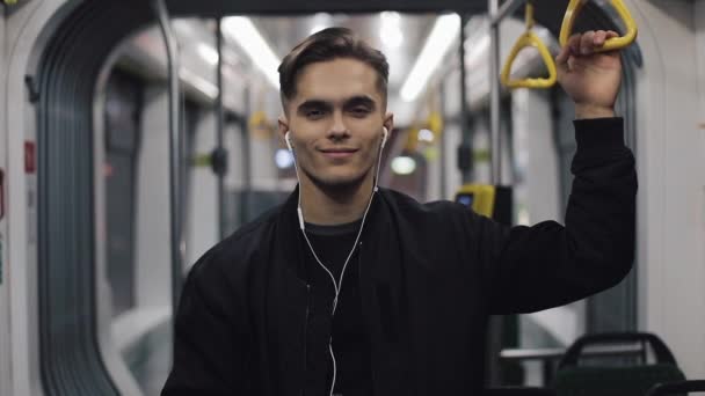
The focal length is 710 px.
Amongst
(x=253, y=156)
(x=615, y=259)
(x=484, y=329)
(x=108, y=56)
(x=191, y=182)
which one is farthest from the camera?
(x=253, y=156)

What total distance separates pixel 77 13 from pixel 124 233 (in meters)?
4.08

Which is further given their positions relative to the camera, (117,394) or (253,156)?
(253,156)

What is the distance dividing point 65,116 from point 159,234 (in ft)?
12.4

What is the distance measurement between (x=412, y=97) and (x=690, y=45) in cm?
571

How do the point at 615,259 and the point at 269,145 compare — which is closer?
the point at 615,259

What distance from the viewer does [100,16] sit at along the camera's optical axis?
2.80 meters

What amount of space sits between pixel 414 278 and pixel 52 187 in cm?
195

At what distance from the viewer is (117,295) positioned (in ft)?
20.9

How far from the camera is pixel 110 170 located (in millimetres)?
5984

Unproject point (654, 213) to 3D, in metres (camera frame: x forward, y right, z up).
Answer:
(2.33, 1.00, -0.05)

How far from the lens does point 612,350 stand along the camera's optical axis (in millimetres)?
2848

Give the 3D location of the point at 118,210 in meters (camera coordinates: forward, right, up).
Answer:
(6.23, -2.06, -0.11)

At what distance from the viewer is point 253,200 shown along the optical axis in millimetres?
5664

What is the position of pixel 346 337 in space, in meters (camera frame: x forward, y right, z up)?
(1.44, -0.01, -0.28)

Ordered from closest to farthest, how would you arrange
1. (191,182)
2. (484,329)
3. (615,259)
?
(615,259) → (484,329) → (191,182)

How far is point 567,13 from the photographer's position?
142cm

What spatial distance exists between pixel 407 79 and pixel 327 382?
5932mm

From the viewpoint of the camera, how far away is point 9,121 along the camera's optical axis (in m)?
2.40

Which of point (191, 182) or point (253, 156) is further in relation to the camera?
point (253, 156)

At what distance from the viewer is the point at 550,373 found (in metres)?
4.03

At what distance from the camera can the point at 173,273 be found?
2.79 meters

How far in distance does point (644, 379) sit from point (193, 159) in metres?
6.07
